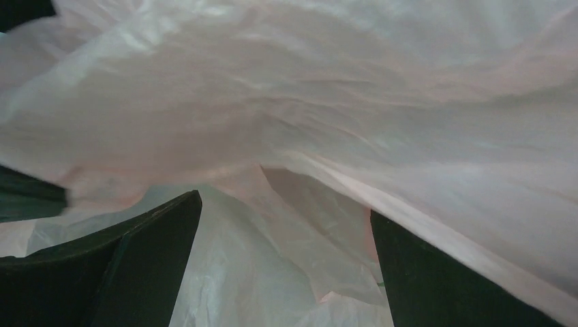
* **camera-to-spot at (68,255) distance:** 6.9 centimeters
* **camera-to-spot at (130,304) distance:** 8.8 centimeters
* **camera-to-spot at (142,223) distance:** 10.0 centimeters
